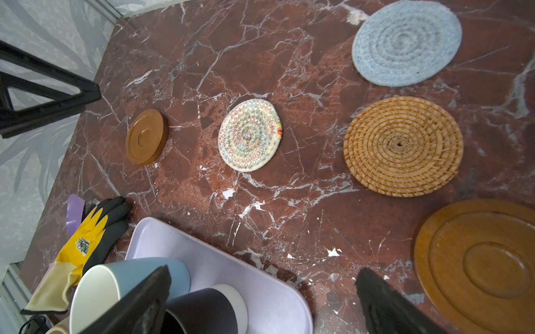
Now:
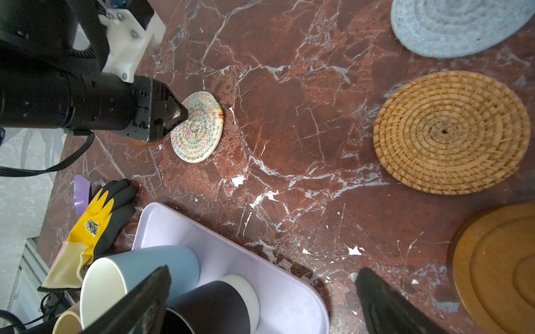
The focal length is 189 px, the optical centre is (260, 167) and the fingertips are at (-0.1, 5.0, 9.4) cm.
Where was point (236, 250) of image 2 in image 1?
[225, 258]
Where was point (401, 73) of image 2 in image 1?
[362, 98]
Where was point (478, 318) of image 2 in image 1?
[440, 306]
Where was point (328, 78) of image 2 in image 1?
[305, 103]
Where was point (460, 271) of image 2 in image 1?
[421, 263]
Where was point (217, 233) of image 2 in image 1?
[208, 244]
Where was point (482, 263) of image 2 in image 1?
[438, 254]
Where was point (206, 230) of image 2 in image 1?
[197, 240]
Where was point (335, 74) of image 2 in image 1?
[311, 99]
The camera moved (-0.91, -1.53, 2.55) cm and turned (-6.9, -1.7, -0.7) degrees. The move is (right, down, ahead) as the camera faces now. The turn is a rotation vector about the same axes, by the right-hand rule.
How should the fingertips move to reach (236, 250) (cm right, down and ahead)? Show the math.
In image 1: (225, 258)
Lens distortion: small
Corrected for the turn = (225, 258) rotated by (6.9, 1.7, 0.7) degrees = (231, 231)
Shift in y = 231 - 250 = -19 px
Pixels from centre = 231 - 167 = 64 px
Depth = (focal length × move down - pixels from centre × move ahead) / shift = (189 × (-1.53) - 64 × 2.55) / (-19) = (-289.17 - 163.2) / (-19) = -452.37 / (-19) = 23.8 cm
Right of the camera ≈ -3.0 cm
Down from the camera ≈ 9.7 cm
From the fingertips = (right, down, depth) - fingertips = (-3.0, 9.7, 23.8) - (-0.1, 5.0, 9.4) = (-2.9, 4.7, 14.4) cm
Between the fingers? no
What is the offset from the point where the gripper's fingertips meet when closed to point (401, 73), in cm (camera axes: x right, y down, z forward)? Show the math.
In image 1: (362, 98)
Lens distortion: small
Corrected for the turn = (362, 98) rotated by (6.9, 1.7, 0.7) degrees = (376, 71)
Shift in x = 376 - 401 = -25 px
Pixels from centre = 376 - 260 = 116 px
Depth = (focal length × move right - pixels from centre × move ahead) / shift = (189 × (-0.91) - 116 × 2.55) / (-25) = (-171.99 - 295.8) / (-25) = -467.79 / (-25) = 18.7 cm
Right of the camera ≈ 14.0 cm
Down from the camera ≈ -8.8 cm
From the fingertips = (right, down, depth) - fingertips = (14.0, -8.8, 18.7) - (-0.1, 5.0, 9.4) = (14.1, -13.8, 9.3) cm
Between the fingers? no
